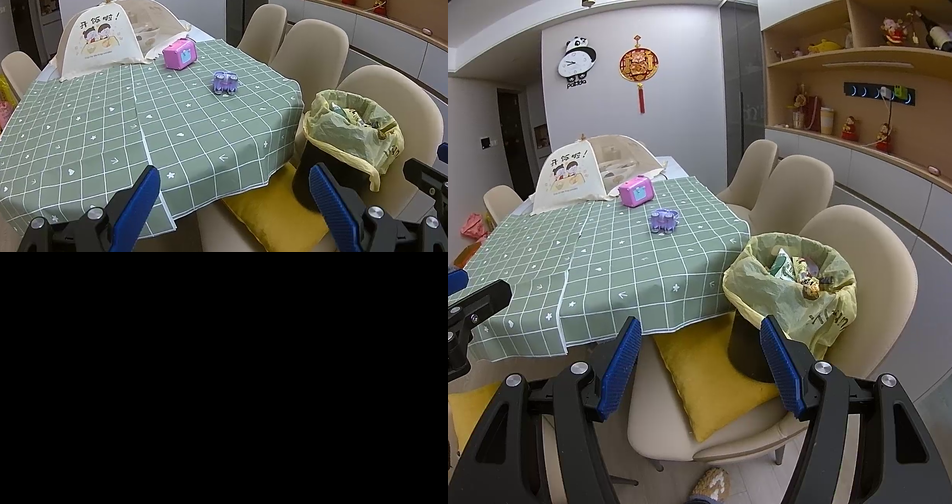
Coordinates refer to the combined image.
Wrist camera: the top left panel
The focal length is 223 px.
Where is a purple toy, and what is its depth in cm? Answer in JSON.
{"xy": [225, 83], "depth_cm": 56.3}
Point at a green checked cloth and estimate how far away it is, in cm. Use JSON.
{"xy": [134, 126], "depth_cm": 45.3}
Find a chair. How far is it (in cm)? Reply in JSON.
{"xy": [395, 90], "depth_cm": 45.9}
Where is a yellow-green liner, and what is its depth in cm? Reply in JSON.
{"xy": [352, 133], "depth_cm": 35.9}
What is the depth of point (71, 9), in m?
1.605
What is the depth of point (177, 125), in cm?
46.3
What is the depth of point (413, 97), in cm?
40.8
